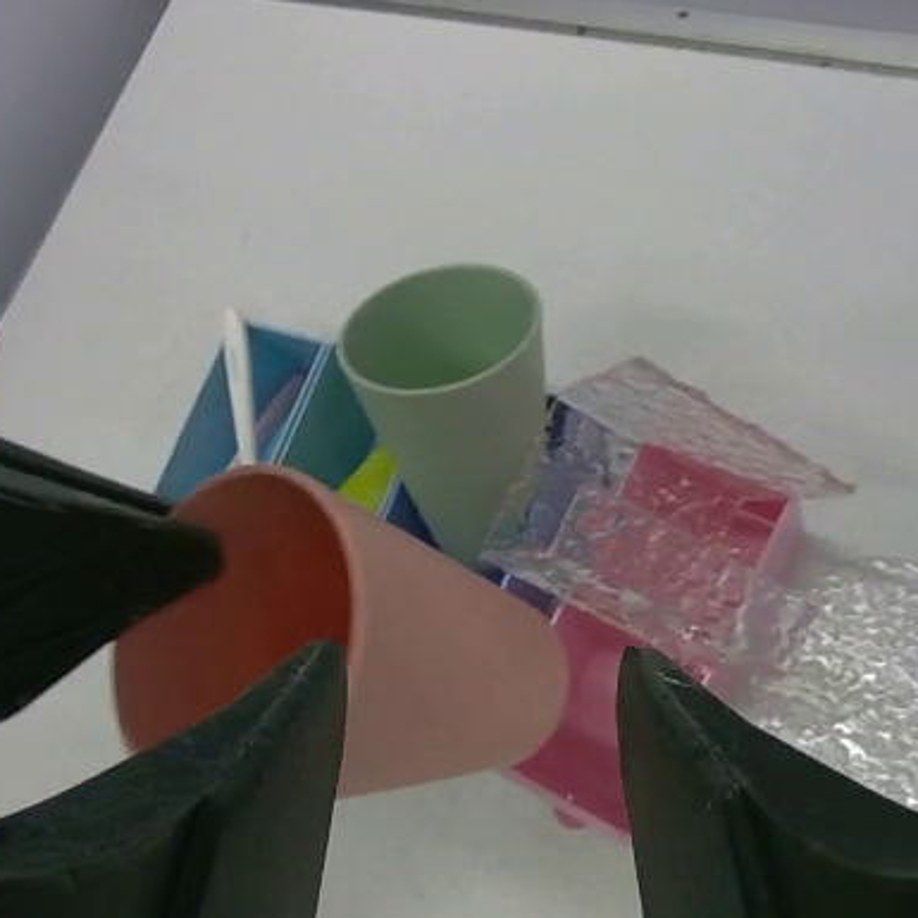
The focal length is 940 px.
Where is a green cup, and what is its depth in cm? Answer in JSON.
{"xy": [439, 354], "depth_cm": 44.6}
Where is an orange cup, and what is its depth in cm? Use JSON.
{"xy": [456, 664], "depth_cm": 25.2}
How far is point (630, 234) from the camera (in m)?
0.544
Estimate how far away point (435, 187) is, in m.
0.606
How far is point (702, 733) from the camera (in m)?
0.103
